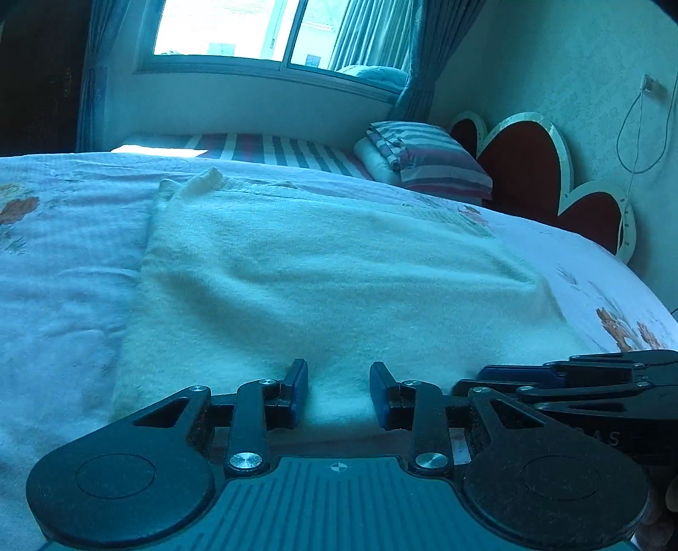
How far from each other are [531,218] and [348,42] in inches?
95.96

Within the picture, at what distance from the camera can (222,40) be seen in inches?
52.45

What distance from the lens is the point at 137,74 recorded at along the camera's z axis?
1.19 metres

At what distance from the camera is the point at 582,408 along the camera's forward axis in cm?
10.6

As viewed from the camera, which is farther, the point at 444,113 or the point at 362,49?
the point at 362,49

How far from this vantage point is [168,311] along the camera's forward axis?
15.5cm

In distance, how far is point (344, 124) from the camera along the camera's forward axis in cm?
174.5

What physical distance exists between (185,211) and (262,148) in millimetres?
1434

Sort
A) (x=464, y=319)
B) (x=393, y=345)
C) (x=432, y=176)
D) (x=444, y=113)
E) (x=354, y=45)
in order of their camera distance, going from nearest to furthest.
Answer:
1. (x=393, y=345)
2. (x=464, y=319)
3. (x=432, y=176)
4. (x=444, y=113)
5. (x=354, y=45)

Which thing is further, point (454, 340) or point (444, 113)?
point (444, 113)

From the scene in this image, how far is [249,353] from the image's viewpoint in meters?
0.15

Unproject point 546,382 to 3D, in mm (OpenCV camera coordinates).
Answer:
(135, 56, 163)

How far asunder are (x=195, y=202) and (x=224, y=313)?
0.501 feet

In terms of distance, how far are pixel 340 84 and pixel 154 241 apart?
72.35 inches

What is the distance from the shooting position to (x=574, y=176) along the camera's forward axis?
109.5 cm

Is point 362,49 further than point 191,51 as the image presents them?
Yes

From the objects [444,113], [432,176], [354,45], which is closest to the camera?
[432,176]

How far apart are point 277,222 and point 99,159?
0.27 meters

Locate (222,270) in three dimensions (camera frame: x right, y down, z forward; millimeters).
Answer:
(-72, -15, 197)

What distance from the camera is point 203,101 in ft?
4.73

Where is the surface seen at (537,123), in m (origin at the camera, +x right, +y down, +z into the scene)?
(1.017, -0.847, 1.175)

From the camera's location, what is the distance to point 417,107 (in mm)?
1689

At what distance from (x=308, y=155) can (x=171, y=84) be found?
0.91 meters
